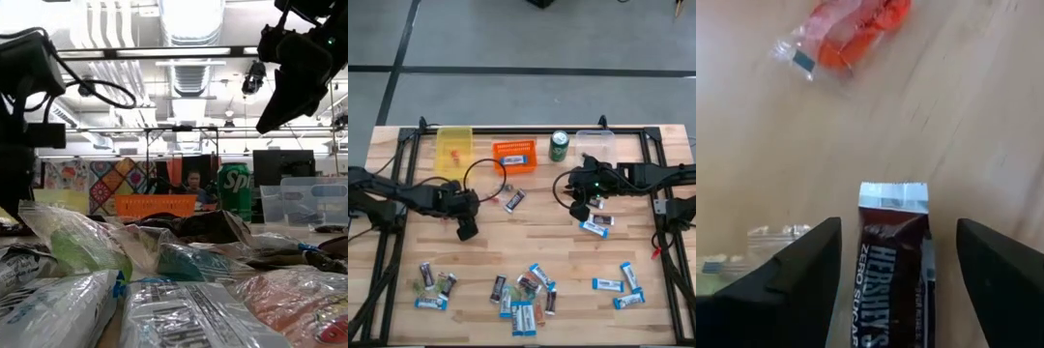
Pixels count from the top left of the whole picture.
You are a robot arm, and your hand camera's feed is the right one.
In the gripper's frame, the orange-red sweet @ (851, 24) sits relative to its pointing line, up or down, at 6.9 cm up.
Looking down the gripper's axis, the fingertips are behind the orange-red sweet @ (851, 24) by 3.7 cm.
To bring the jaws onto the green sweet @ (703, 276) vertically in the wrist view, the gripper should travel 2.6 cm down.
The estimated depth of the green sweet @ (703, 276) from the camera is 12.7 cm.
For alignment with the orange-red sweet @ (851, 24), the direction of travel is left.
In the left-right direction, the green sweet @ (703, 276) is displaced from the claw by 7.9 cm left.
